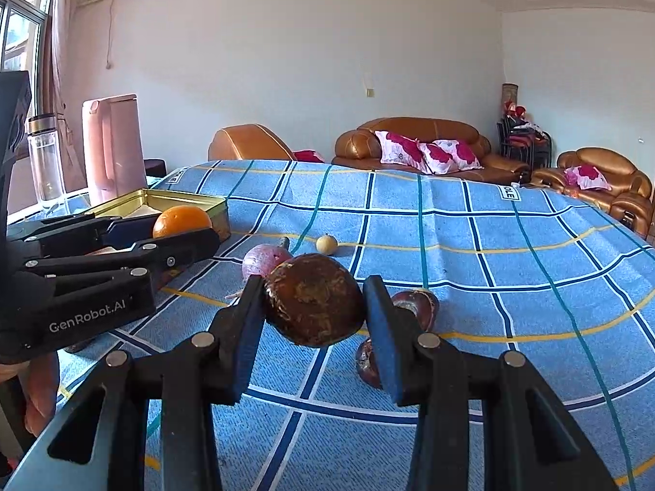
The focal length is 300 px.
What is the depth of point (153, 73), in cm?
209.1
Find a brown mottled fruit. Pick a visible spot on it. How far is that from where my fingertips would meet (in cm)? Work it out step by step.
Where the fingertips would meet: at (315, 288), depth ≈ 12.9 cm
Brown mottled fruit: at (314, 299), depth ≈ 10.5 cm
Ahead = object depth - fingertip depth = 10.5 - 12.9 = -2.4 cm
Right of the fingertips ≈ -0.1 cm
Down from the fingertips ≈ -0.2 cm
Total distance = √(ahead² + right² + down²) = √((-2.4)² + (-0.1)² + (-0.2)²) = 2.4 cm
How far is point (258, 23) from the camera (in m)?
2.273
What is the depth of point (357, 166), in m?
2.454
